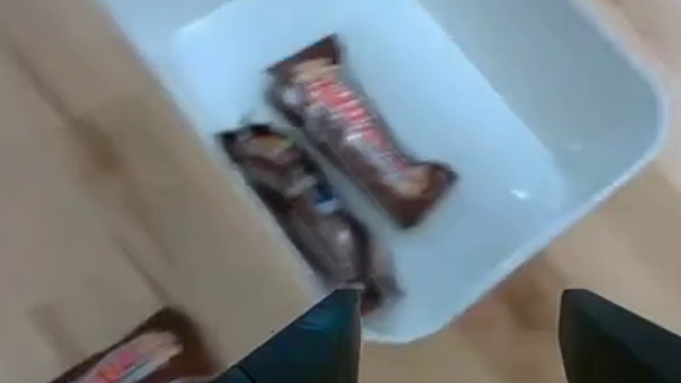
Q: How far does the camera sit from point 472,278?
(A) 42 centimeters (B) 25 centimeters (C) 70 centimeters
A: B
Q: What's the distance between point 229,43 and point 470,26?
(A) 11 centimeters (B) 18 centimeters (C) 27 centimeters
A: A
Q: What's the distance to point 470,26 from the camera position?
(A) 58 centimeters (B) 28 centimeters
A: B
